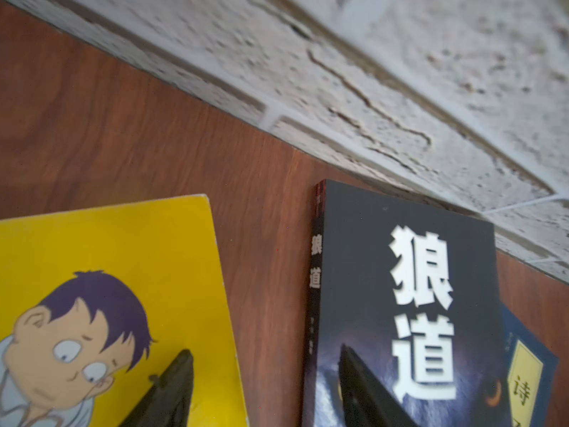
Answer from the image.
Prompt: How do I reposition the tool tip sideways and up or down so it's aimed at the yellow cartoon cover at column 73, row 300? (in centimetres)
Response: Left 6.7 centimeters, then up 2.8 centimeters.

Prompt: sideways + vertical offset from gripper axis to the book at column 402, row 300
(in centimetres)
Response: Right 8.6 centimeters, then down 2.6 centimeters.

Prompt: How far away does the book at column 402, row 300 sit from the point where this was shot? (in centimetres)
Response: 15.5 centimeters.

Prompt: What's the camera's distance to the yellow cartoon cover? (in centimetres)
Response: 8.2 centimeters.

